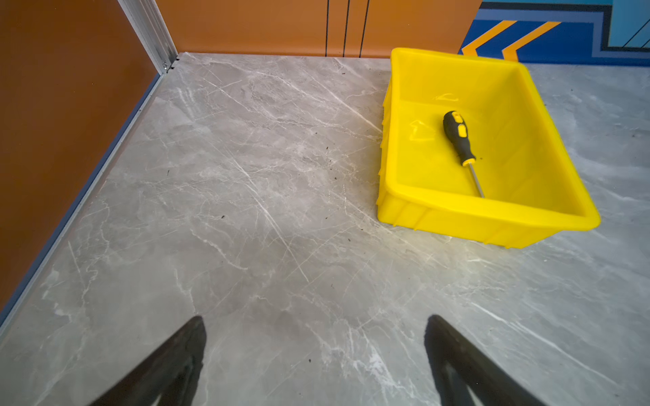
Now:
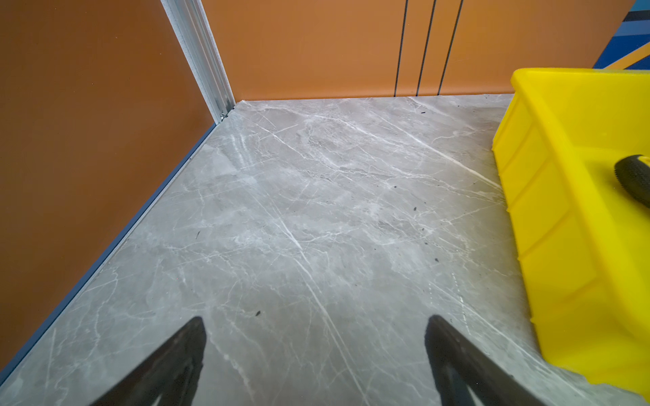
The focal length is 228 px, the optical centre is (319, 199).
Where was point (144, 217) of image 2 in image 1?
[115, 162]
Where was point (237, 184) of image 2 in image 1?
[194, 133]
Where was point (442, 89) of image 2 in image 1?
[362, 52]
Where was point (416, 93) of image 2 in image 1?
[343, 54]
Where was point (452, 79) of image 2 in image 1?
[370, 42]
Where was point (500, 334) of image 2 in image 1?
[362, 212]
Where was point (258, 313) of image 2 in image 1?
[223, 216]
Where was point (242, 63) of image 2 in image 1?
[180, 13]
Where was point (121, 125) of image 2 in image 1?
[70, 78]
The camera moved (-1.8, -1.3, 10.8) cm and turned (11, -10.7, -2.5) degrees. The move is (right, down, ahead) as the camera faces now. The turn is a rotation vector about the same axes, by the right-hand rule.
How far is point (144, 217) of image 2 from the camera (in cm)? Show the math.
Same point in image 1: (115, 162)
Lens distortion: small
Without the rotation = (115, 162) rotated by (-11, 10.7, 2.5) degrees = (184, 201)
Disparity in x = 184 - 144 = 40 px
Pixels from centre = 184 - 319 = -135 px
Depth = (focal length * move right - pixels from centre * move ahead) / disparity = (228 * (-1.8) - (-135) * 10.8) / 40 = (-410.4 - (-1458)) / 40 = 1047.6 / 40 = 26.2 cm
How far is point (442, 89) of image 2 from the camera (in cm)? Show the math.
Same point in image 1: (362, 52)
Lens distortion: small, but non-square pixels can throw off triangulation
Depth by eye ≈ 39.7 cm
